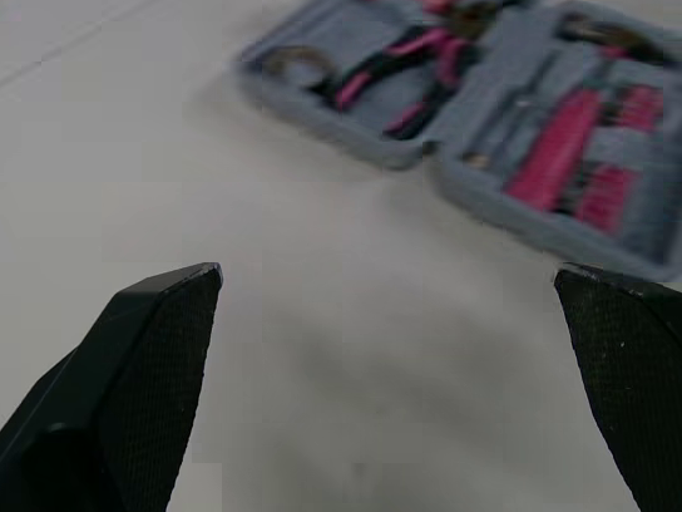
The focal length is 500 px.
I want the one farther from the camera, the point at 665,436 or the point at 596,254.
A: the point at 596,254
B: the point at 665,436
A

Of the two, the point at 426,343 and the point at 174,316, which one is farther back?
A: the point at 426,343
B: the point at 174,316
A

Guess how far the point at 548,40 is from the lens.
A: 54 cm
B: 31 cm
B

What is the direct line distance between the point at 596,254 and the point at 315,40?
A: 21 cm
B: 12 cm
A

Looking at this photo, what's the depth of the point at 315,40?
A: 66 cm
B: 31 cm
B

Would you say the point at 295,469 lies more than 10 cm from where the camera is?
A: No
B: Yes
B

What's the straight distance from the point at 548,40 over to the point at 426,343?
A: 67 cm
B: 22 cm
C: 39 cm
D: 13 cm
B

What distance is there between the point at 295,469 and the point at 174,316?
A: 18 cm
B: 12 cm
B

